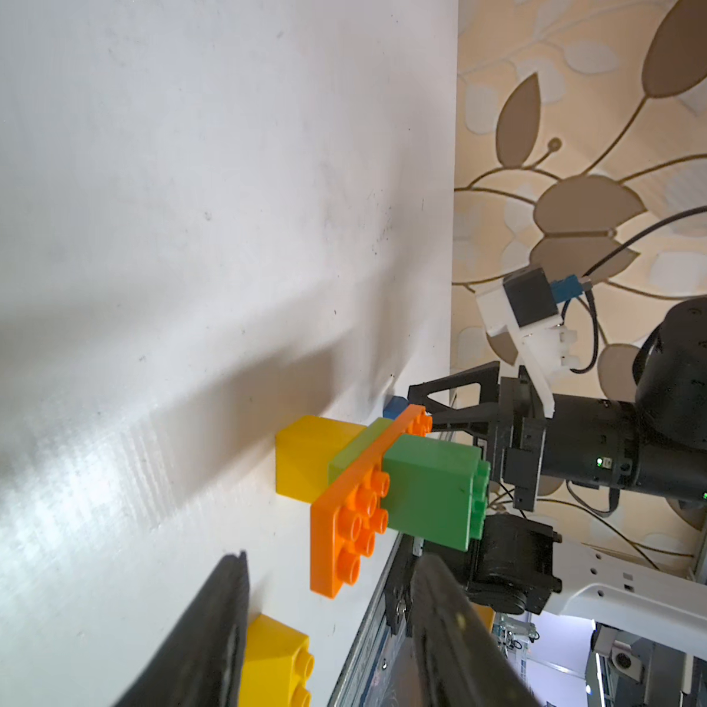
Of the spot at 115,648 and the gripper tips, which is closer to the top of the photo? the gripper tips
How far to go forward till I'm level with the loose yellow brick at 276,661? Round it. 0.04 metres
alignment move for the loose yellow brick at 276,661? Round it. 0.02 metres left; 0.10 metres down
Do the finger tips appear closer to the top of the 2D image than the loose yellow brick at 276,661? yes
